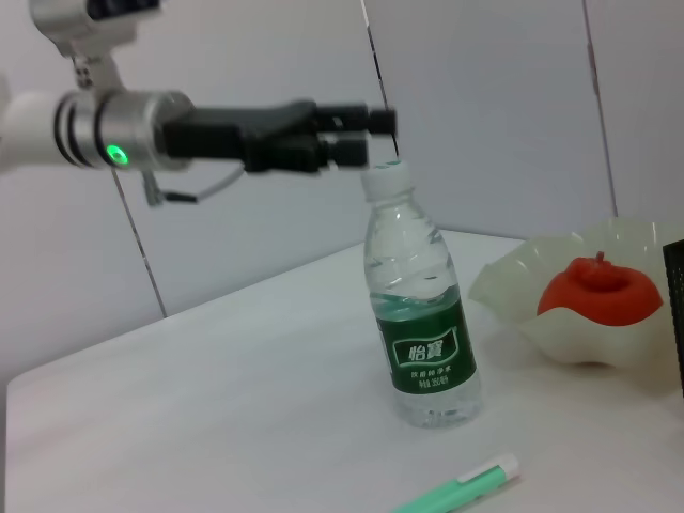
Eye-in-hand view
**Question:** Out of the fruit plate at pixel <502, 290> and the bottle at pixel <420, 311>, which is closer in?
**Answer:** Pretty sure it's the bottle.

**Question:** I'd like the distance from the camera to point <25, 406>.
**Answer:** About 0.678 metres.

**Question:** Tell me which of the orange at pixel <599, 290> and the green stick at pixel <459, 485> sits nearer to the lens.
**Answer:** Going with the green stick.

